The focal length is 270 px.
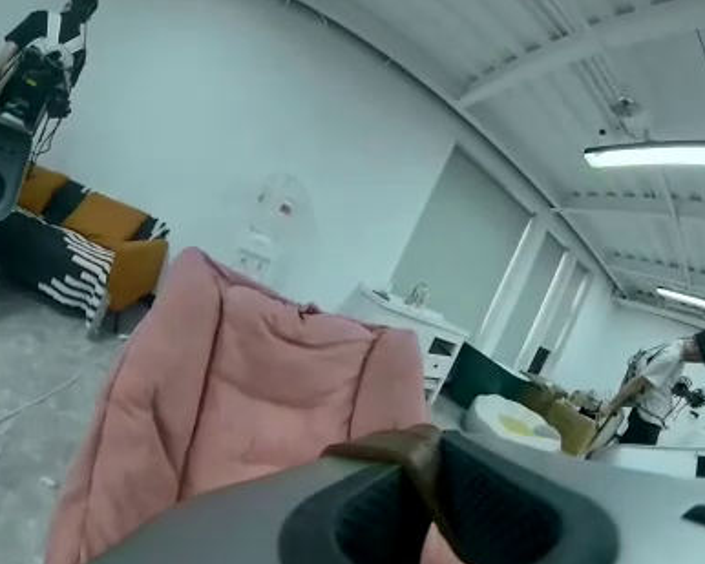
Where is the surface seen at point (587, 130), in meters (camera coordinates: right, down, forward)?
(1.890, -1.381, 1.647)

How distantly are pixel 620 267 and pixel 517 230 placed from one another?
2.055 meters

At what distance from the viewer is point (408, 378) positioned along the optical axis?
0.637 meters

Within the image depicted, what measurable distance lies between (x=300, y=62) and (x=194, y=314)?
2.310 meters

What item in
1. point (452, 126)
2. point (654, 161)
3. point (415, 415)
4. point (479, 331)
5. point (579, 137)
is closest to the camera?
point (415, 415)

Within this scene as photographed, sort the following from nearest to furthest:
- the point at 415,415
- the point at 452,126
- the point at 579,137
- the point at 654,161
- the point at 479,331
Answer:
the point at 415,415, the point at 654,161, the point at 579,137, the point at 452,126, the point at 479,331

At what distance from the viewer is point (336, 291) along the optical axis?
240.5 centimetres

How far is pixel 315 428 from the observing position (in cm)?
59.2

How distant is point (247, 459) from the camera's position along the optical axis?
1.700ft

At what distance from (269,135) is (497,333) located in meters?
3.125

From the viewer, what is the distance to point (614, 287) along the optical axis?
3367 mm

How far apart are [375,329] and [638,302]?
5173 mm

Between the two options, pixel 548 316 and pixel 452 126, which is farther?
pixel 548 316

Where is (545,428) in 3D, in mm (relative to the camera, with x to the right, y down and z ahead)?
(1648, 1321, 1841)

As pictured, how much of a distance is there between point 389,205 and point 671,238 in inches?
131.83

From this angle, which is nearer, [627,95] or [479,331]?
[627,95]

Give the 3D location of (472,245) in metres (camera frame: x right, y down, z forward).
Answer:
(1.263, -0.414, 2.757)

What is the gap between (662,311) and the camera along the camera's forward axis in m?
2.627

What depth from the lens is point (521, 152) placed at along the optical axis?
95.39 inches

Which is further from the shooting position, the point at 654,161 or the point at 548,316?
the point at 548,316

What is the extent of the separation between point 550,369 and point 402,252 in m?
3.399

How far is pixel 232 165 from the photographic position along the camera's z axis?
202.7cm

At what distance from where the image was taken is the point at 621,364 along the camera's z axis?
3.002m
